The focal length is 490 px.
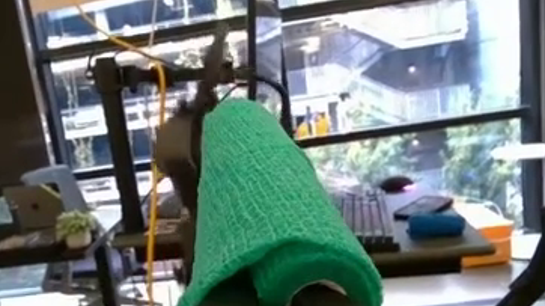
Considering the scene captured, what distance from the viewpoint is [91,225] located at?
1.955 metres

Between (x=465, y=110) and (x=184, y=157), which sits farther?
(x=465, y=110)

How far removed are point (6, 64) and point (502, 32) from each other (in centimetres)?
339.5

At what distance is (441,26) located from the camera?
3602 millimetres

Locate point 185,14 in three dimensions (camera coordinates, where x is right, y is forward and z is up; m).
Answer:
(-0.623, 3.495, 0.975)

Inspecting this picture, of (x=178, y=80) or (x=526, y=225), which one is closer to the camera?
(x=178, y=80)

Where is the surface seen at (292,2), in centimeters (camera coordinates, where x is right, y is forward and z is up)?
(12.3, 352.4, 103.4)

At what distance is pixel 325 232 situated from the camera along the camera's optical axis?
9.3 centimetres

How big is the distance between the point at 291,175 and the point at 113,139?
1029 mm

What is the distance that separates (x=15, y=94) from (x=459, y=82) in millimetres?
3088

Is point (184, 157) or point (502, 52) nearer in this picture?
point (184, 157)

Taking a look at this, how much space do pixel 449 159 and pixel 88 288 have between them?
8.698 ft

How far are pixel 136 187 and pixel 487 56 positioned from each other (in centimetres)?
317.9

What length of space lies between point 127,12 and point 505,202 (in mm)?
3019

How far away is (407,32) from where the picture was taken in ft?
11.808

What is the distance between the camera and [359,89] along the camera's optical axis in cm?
362.6

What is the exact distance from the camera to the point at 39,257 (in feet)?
6.180

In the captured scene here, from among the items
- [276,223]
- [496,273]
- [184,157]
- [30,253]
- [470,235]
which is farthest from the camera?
[496,273]

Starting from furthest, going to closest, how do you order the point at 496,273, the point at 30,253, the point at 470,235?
the point at 496,273 > the point at 30,253 > the point at 470,235

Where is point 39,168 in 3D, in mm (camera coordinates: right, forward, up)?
(-1623, 3221, -98)

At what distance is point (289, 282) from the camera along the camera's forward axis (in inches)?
3.41

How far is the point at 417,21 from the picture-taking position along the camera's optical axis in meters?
3.594

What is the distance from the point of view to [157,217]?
3.696 feet
